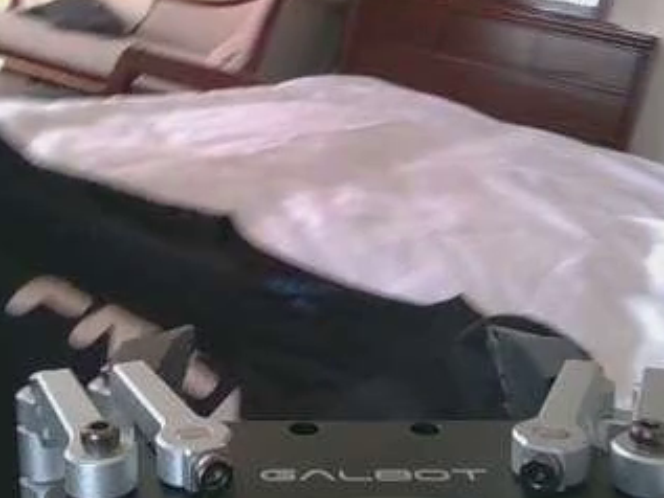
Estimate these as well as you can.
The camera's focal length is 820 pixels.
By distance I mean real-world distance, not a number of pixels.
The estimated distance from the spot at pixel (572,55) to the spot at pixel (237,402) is 2.8m.
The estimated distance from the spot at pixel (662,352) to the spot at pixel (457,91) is 2.7m.
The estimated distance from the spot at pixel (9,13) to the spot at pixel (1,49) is 0.2m.
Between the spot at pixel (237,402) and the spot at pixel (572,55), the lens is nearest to the spot at pixel (237,402).
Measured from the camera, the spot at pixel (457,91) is 3.1m away.
